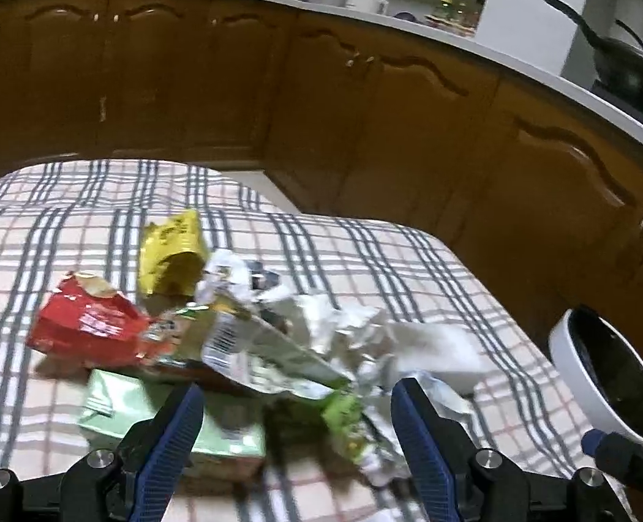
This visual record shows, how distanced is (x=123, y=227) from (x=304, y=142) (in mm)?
1126

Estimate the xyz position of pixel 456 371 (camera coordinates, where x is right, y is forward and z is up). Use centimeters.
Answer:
(9.5, 24.3, -7.5)

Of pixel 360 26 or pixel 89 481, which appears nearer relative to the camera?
pixel 89 481

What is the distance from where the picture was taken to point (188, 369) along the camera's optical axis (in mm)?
153

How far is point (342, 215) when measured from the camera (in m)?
1.230

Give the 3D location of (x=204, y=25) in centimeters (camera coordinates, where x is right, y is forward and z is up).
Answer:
(-39.1, 110.6, 84.5)

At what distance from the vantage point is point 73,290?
198 mm

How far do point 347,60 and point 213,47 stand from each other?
1.618 ft

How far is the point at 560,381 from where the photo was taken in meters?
0.291

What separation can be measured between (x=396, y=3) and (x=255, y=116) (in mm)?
915

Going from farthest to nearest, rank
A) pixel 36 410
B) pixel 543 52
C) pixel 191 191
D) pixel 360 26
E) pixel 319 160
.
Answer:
pixel 319 160 > pixel 360 26 > pixel 543 52 > pixel 191 191 > pixel 36 410

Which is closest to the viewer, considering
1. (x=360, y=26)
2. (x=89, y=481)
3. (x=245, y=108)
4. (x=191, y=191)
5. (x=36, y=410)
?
(x=89, y=481)

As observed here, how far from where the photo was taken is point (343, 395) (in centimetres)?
19.0

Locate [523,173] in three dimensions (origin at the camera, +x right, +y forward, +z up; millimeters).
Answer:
(427, 705, 190)

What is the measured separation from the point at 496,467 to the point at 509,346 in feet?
0.974

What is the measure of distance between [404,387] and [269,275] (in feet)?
0.484

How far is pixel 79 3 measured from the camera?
0.811 metres

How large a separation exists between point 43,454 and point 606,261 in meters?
0.825

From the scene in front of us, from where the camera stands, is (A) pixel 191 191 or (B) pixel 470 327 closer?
(B) pixel 470 327

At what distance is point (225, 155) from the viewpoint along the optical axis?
1496mm

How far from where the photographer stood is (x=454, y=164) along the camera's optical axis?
85.0cm

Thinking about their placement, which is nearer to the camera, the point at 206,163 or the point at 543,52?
the point at 543,52

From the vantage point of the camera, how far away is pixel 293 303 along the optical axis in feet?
0.711
